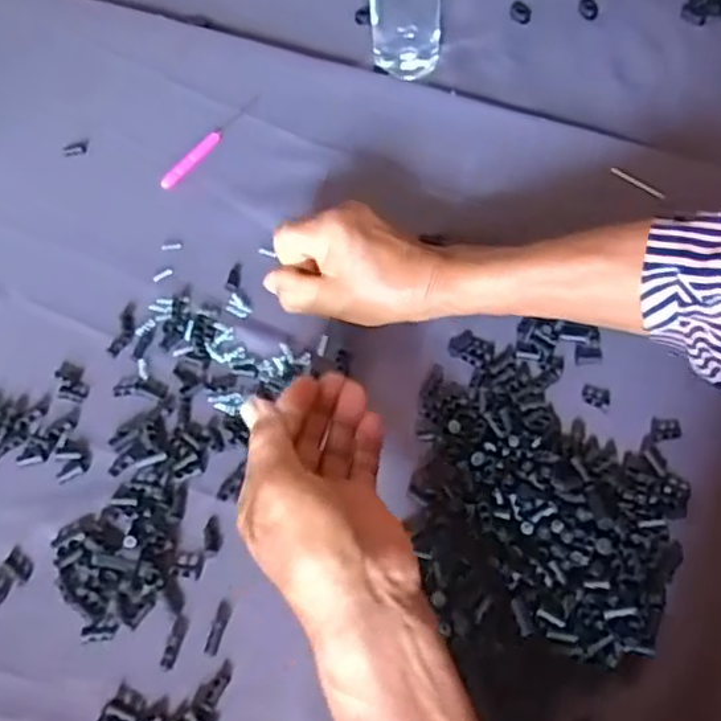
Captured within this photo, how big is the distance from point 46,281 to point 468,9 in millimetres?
457

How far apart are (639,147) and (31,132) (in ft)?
1.620

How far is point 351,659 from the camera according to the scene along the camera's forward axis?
30.1cm

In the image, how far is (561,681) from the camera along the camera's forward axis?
0.387 m

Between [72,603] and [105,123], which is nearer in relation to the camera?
[72,603]

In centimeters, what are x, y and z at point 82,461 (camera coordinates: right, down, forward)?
(-16.4, 5.7, 46.5)

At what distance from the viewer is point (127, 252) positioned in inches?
21.60

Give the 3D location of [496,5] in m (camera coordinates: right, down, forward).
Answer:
(0.133, -0.347, 0.699)

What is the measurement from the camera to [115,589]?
0.425 meters

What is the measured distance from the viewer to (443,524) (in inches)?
16.58

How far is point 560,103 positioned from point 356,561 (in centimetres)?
45.1

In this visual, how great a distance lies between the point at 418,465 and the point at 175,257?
23.1 centimetres

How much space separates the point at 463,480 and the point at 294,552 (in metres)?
0.144

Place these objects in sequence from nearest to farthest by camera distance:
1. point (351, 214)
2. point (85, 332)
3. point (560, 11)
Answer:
point (351, 214)
point (85, 332)
point (560, 11)

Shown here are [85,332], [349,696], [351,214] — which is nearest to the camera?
[349,696]

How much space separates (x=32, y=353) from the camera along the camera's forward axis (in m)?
0.509

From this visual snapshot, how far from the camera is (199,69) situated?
642mm

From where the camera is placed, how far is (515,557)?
407 millimetres

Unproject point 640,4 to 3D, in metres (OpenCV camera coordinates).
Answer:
(0.272, -0.345, 0.686)

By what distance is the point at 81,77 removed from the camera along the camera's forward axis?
0.651 m

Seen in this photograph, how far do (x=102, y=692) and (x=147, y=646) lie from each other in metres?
0.028

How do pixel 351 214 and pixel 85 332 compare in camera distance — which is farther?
pixel 85 332
